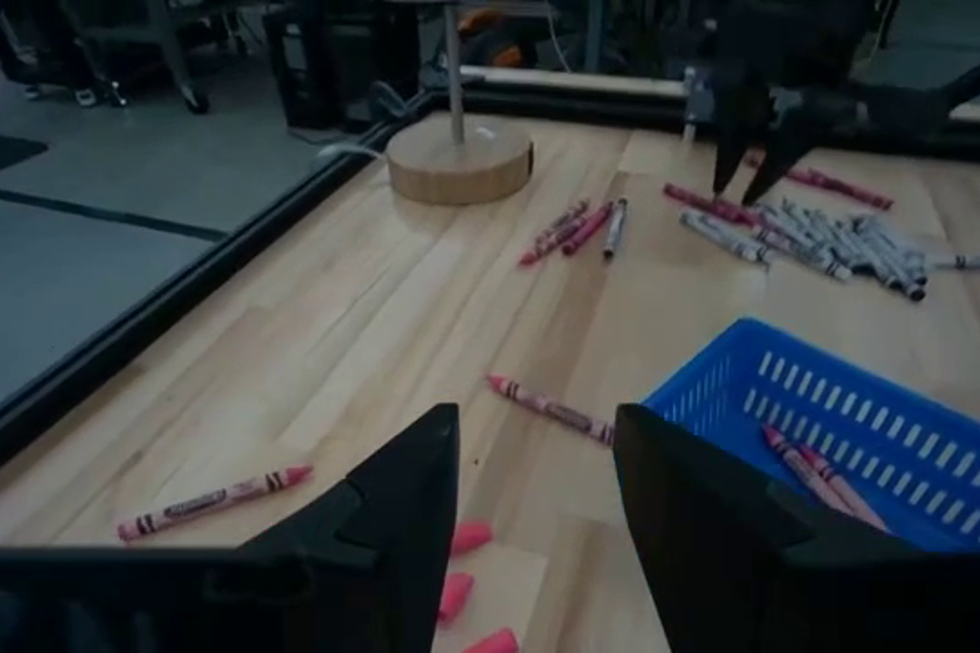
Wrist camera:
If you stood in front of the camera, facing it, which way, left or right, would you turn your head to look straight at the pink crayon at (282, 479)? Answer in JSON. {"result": "right"}
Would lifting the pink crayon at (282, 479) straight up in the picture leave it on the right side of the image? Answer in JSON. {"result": "no"}
